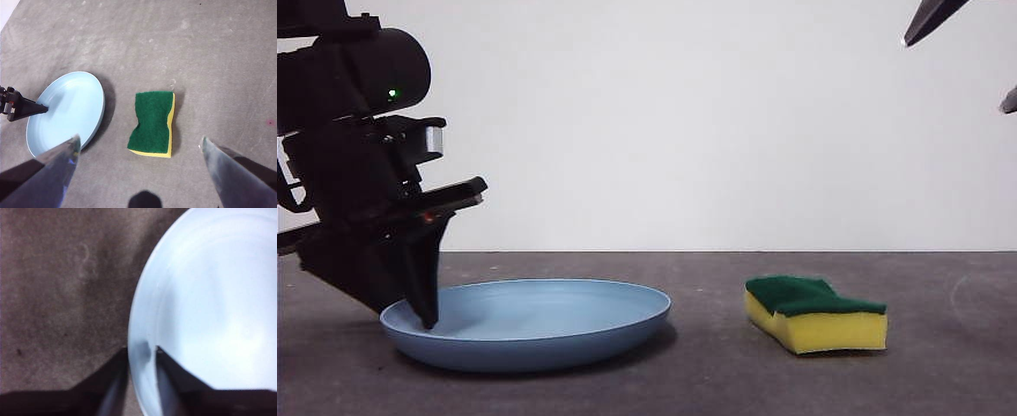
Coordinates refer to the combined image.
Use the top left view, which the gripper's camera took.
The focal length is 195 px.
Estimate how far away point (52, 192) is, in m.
0.097
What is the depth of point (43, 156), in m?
0.097
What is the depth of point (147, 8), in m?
0.475
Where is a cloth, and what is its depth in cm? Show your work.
Pixel: (152, 122)
Edges: (149, 156), (153, 91)
Size in the image = sqrt((153 - 149)^2 + (156 - 91)^2) = 65 px
True size ≈ 10.3 cm
Distance = focal length * true size / size in the image = 195 * 10.3 / 65 = 30.9 cm
